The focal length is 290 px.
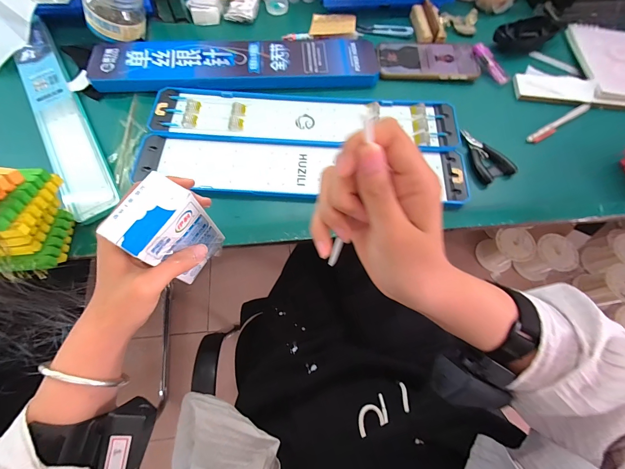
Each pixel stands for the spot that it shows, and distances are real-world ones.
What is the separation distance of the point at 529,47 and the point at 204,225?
0.658 metres

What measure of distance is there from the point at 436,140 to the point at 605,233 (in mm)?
1315

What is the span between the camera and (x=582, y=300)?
0.259 metres

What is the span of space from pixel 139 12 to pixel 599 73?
2.767 ft

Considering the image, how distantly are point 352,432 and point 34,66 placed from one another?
72.2 centimetres

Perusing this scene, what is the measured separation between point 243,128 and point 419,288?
35.6 centimetres

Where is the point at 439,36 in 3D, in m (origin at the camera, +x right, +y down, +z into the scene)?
(0.228, -0.354, 0.524)

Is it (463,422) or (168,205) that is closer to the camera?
(168,205)

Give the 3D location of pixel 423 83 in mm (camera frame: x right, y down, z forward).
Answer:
(193, -262, 509)

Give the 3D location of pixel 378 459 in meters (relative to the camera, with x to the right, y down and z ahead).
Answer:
(0.077, 0.262, 0.341)

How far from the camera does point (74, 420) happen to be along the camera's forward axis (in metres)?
0.232

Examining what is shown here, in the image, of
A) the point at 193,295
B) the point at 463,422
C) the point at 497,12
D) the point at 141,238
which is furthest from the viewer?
the point at 193,295

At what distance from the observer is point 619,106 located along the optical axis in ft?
1.548

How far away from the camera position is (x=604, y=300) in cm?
108.7

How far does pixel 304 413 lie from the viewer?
1.305 feet

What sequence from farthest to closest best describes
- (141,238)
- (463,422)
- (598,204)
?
(598,204) > (463,422) > (141,238)

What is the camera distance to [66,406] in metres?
0.232

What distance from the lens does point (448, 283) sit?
7.81 inches

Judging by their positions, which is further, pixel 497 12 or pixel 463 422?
pixel 497 12

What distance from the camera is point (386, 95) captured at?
20.03 inches

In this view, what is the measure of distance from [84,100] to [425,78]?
55.6 cm

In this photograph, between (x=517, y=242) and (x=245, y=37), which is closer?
(x=245, y=37)

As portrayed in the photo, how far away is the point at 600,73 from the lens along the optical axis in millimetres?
565
